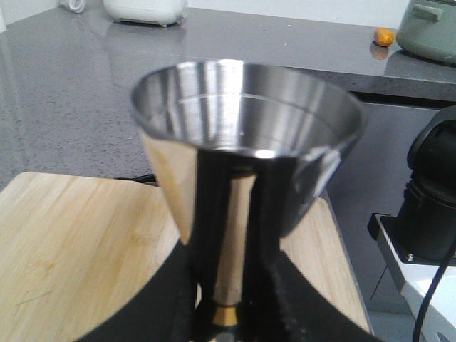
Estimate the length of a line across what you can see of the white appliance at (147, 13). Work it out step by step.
Actual size ≈ 19.1 cm
Opposite edges: (107, 13), (182, 13)
Apparent size = 182 - 107 = 75 px
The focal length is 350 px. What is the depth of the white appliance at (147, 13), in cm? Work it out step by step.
Depth = focal length × actual size / apparent size = 350 × 19.1 / 75 = 89.1 cm
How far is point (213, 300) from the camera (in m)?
0.074
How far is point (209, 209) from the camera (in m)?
0.072
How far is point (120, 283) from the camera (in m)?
0.228
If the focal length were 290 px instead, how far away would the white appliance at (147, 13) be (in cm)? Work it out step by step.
Depth = focal length × actual size / apparent size = 290 × 19.1 / 75 = 73.9 cm
